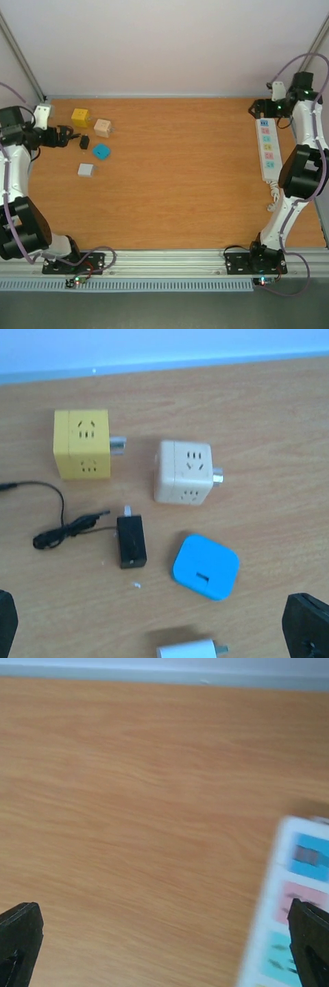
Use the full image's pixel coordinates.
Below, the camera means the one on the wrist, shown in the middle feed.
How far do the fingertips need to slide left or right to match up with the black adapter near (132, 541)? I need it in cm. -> Left: 1.9 cm
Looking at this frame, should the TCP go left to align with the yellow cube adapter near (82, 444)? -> Yes
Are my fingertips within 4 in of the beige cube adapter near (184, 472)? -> No
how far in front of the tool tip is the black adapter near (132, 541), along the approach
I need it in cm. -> About 17.3 cm
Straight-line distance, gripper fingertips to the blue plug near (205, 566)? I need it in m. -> About 0.221 m
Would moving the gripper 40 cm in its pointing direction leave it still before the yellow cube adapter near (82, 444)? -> No
